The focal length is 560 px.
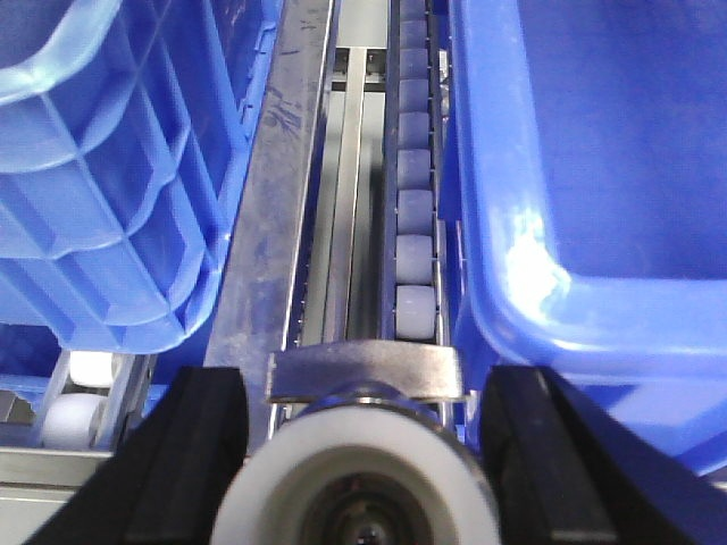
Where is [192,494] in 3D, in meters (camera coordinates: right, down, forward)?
(-0.023, 0.032, 0.076)

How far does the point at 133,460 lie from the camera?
0.082 m

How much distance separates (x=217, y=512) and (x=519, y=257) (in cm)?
8.3

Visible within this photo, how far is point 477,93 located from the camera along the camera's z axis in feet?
0.489

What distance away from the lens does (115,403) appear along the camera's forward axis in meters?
0.309

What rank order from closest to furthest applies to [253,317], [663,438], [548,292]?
[548,292] → [663,438] → [253,317]

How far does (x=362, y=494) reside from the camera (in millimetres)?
90

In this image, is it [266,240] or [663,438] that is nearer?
[663,438]

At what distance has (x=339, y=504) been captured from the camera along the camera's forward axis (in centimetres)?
9.0

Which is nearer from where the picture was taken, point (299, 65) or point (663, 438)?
point (663, 438)

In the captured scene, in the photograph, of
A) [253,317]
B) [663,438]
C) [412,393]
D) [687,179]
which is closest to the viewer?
[412,393]

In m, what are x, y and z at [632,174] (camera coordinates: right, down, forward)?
(0.164, -0.048, 0.342)

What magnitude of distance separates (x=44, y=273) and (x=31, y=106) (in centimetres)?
10.2

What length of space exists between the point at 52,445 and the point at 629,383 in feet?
0.899

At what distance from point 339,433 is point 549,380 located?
1.58 inches

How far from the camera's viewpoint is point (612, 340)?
0.122 metres

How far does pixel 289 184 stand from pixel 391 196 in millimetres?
87

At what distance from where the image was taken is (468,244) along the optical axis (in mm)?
142

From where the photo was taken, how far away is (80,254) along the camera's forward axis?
236 millimetres

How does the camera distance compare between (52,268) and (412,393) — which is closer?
(412,393)

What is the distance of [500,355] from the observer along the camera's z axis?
0.457 feet

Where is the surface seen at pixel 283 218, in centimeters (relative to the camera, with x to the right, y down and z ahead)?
(-4.2, -1.9, 29.5)

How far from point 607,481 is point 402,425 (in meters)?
0.031
